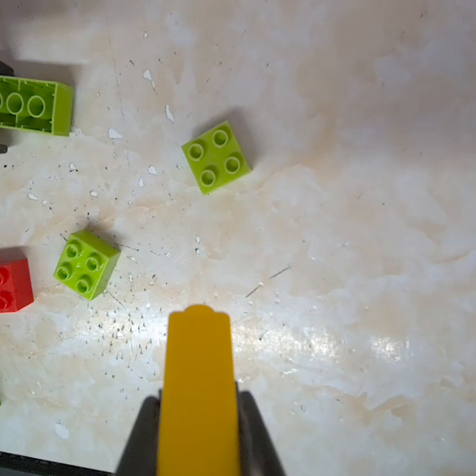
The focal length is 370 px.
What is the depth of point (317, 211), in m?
0.229
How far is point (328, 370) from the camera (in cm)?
23.5
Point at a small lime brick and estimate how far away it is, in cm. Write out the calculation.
Pixel: (89, 256)
Endpoints: (62, 252), (109, 276)
Size in the image = sqrt((109 - 62)^2 + (276 - 252)^2) = 53 px
True size: about 3.4 cm
Depth = focal length * true size / size in the image = 370 * 3.4 / 53 = 23.7 cm
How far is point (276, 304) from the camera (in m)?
0.239
